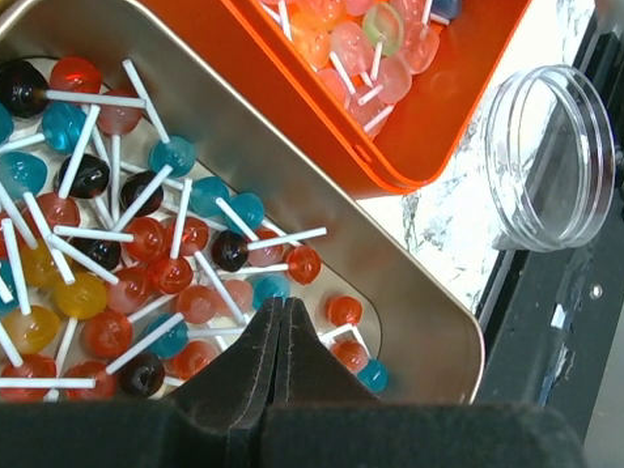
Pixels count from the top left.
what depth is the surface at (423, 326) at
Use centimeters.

21.1cm

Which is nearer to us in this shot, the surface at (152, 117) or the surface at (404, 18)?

the surface at (152, 117)

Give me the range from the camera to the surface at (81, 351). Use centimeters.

15.6cm

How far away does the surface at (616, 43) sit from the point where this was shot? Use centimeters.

40.2cm

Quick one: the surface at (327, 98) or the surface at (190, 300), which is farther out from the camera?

the surface at (190, 300)

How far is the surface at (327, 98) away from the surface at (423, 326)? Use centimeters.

10.8cm

